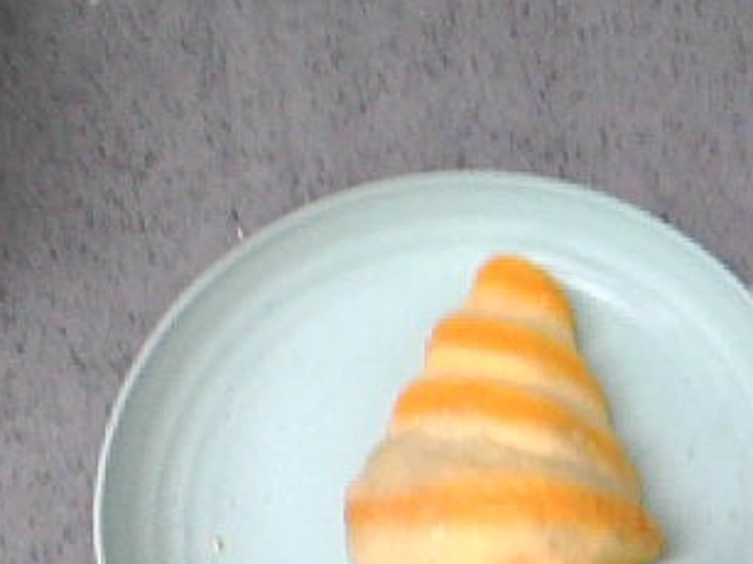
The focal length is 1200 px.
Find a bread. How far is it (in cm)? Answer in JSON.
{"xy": [496, 486], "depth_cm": 30.0}
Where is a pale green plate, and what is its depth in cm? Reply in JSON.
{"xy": [251, 410], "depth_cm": 36.4}
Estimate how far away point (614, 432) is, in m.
0.359
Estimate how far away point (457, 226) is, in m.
0.382
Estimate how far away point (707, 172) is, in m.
0.407
